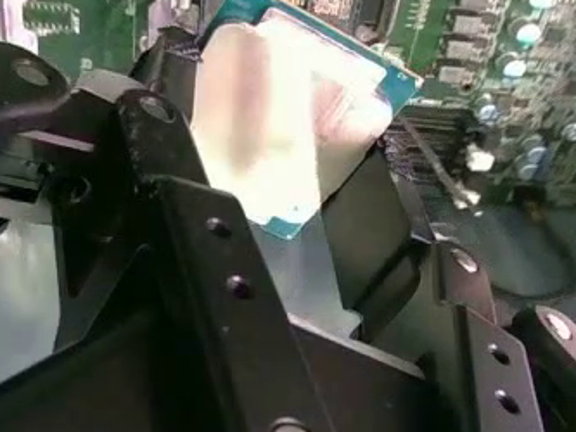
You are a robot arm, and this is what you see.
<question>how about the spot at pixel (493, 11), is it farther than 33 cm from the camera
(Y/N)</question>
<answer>N</answer>
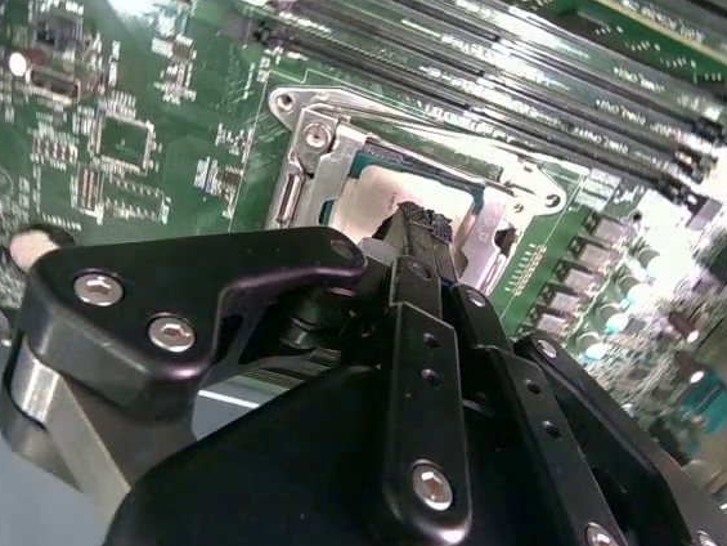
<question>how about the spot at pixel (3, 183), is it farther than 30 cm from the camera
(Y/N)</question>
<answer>N</answer>
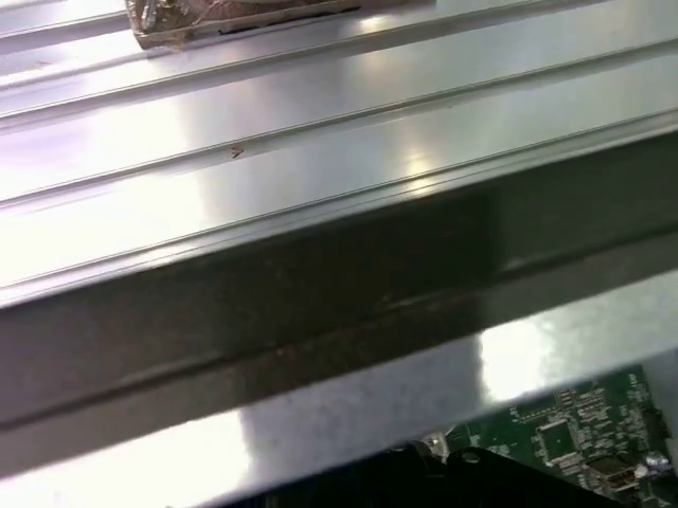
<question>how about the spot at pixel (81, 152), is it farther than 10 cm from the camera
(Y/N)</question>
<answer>Y</answer>
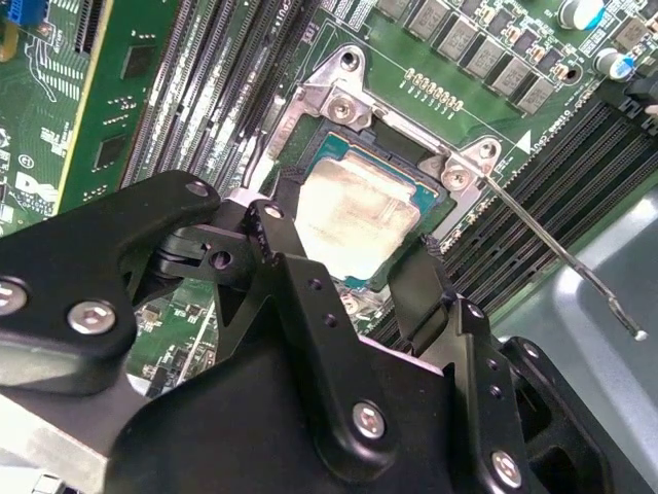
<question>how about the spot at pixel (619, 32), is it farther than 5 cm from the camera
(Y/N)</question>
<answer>Y</answer>
